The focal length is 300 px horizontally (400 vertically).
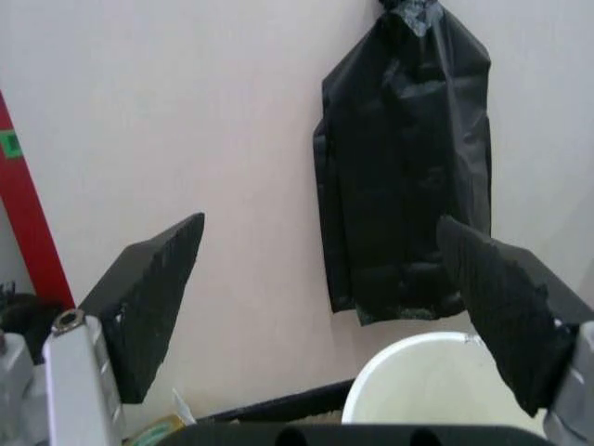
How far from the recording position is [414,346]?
381mm

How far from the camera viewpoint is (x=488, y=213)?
52.3 centimetres

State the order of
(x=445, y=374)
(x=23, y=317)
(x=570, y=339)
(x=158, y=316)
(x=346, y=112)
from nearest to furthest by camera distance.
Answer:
(x=570, y=339)
(x=158, y=316)
(x=445, y=374)
(x=346, y=112)
(x=23, y=317)

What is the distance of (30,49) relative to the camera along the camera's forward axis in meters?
0.42

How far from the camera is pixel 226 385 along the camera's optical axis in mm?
604

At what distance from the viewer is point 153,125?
46.8 cm

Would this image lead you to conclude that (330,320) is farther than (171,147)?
Yes

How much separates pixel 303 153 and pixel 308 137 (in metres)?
0.02

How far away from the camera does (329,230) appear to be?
509mm

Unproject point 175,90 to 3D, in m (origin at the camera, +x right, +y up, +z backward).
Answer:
(-0.188, 0.157, -0.459)

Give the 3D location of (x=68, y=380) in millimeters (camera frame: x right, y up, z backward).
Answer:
(-47, -24, -60)

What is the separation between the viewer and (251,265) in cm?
54.6

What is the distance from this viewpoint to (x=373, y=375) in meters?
0.36

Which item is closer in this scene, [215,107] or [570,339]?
[570,339]

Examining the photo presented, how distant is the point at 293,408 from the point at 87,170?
20.15 inches

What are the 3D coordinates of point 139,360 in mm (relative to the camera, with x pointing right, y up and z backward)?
(-43, -28, -81)

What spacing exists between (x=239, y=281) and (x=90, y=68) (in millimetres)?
343

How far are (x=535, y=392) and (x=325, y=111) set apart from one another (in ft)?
1.41

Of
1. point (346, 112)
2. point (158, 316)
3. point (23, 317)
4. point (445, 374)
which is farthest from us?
point (23, 317)

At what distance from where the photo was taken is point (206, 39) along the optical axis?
44.6 centimetres

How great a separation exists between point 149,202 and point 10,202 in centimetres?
36.3

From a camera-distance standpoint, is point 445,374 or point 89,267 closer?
point 445,374

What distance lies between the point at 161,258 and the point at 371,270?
458mm
